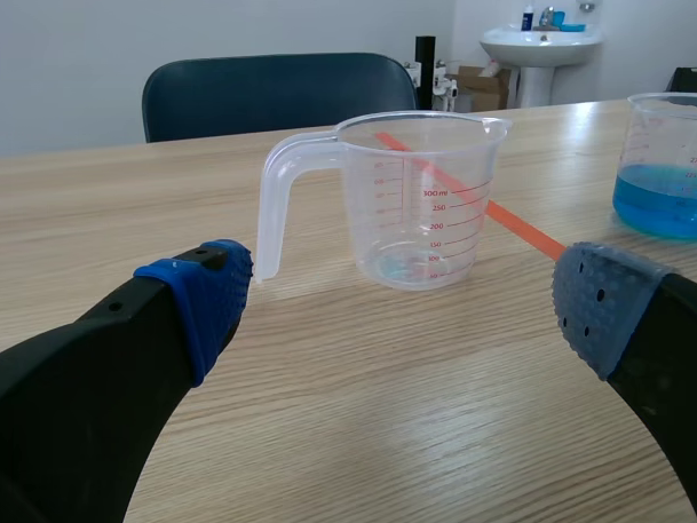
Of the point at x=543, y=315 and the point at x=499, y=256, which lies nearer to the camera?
point at x=543, y=315
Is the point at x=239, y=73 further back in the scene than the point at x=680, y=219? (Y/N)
Y.
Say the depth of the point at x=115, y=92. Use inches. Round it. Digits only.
40
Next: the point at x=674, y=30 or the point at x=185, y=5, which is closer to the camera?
point at x=185, y=5
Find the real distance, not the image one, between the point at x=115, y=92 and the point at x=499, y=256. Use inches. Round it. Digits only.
40
